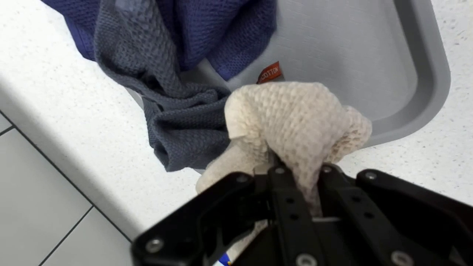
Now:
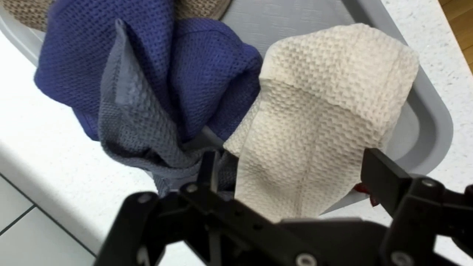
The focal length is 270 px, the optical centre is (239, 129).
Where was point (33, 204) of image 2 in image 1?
[12, 124]
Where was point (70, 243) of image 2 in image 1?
[49, 169]
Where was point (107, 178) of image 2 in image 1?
[94, 105]
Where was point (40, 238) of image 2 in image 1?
[18, 159]
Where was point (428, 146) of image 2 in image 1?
[421, 105]
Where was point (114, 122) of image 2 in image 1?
[111, 35]
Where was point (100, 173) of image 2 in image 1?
[87, 99]
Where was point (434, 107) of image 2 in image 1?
[437, 64]
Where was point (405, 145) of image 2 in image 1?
[399, 103]
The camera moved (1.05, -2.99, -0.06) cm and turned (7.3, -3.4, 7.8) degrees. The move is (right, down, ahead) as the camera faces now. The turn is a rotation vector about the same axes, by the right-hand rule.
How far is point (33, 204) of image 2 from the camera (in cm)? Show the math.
Match in image 1: (12, 124)
Lens distortion: small
Without the rotation = (12, 124) rotated by (-7.3, 3.4, -7.8) degrees = (39, 187)
Disparity in y = 187 - 204 = -17 px
Pixels from centre = 187 - 129 = 58 px
Depth = (focal length * move down - pixels from centre * move ahead) / disparity = (270 * (-2.99) - 58 * (-0.06)) / (-17) = (-807.3 - (-3.48)) / (-17) = -803.82 / (-17) = 47.3 cm
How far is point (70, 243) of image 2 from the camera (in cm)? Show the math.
Match in image 1: (49, 169)
Lens distortion: small
Without the rotation = (49, 169) rotated by (-7.3, 3.4, -7.8) degrees = (76, 227)
Disparity in y = 227 - 243 = -16 px
Pixels from centre = 227 - 129 = 98 px
Depth = (focal length * move down - pixels from centre * move ahead) / disparity = (270 * (-2.99) - 98 * (-0.06)) / (-16) = (-807.3 - (-5.88)) / (-16) = -801.42 / (-16) = 50.1 cm
